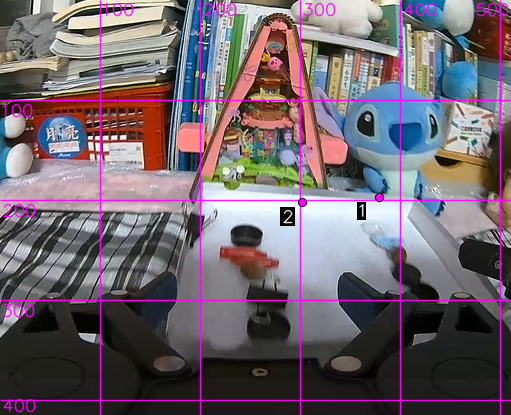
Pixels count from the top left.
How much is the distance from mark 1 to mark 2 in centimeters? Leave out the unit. 10.7
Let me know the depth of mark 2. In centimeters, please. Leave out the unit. 37.0
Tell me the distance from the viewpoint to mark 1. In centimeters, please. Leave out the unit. 38.0
